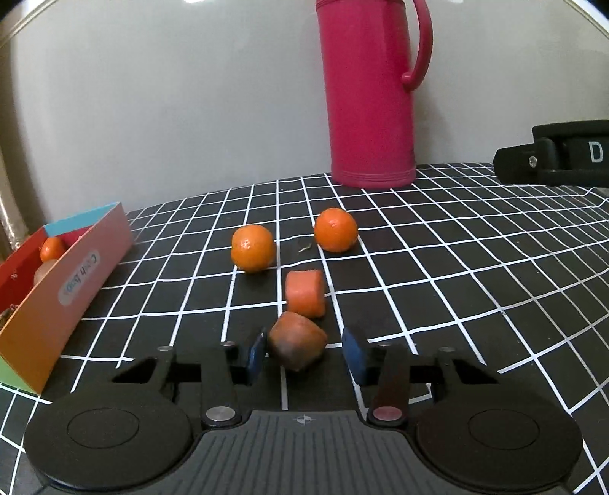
Is the orange chunk near (305, 293) less than 0.08 metres out from the lens? Answer in JSON.
=> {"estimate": false}
Given the table near (476, 289) and the brown fruit near (297, 346), return the one farther from the camera. Answer in JSON.
=> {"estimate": "table"}
Tell me whether the point at (499, 255) is closer to the camera than the point at (450, 117). Answer in JSON.
=> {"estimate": true}
Given the point at (377, 172) and the point at (440, 157), return the one closer to the camera. Answer in JSON.
=> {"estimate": "point at (377, 172)"}
From the camera's point of view, which is nearer: the point at (66, 237) or the point at (471, 402)? Answer in JSON.
=> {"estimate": "point at (471, 402)"}
So how far away from us is the point at (461, 206) in this picture (meters)? Answer in JSON.
=> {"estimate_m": 0.308}
